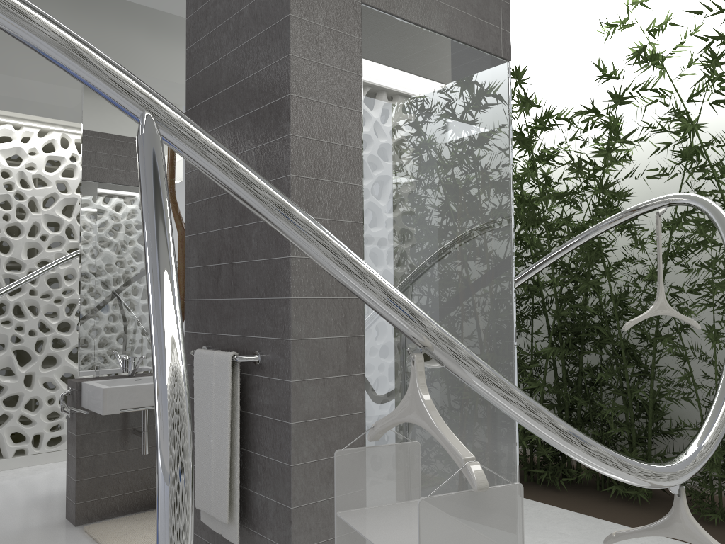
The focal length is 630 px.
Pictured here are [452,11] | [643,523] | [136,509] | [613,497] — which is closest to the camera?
[452,11]

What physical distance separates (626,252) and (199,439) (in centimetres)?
393

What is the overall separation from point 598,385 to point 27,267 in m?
5.19

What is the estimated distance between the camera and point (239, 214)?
2.29m

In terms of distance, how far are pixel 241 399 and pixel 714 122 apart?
447cm

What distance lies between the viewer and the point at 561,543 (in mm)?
3784

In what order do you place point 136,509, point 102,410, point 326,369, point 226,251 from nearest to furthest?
1. point 326,369
2. point 226,251
3. point 102,410
4. point 136,509

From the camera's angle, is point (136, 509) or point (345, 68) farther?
point (136, 509)

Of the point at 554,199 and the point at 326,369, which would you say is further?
the point at 554,199

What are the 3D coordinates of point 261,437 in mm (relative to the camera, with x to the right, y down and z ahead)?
(-344, 563, 2139)

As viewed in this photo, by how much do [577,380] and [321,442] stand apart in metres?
3.76

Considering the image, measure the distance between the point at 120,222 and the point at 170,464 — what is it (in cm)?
371

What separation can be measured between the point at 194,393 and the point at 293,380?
537 mm

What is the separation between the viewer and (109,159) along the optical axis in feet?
13.3

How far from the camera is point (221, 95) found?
2420 millimetres

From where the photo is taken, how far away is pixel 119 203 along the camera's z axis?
4080 mm

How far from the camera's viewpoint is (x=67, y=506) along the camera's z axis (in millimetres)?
3833

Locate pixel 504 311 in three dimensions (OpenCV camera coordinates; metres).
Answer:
(0.62, 0.17, 2.74)

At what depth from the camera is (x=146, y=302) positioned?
13.7 feet

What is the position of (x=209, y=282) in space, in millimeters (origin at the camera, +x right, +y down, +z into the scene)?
(-602, 43, 2464)

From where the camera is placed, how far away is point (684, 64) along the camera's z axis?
5.10m

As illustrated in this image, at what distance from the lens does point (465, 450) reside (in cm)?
105
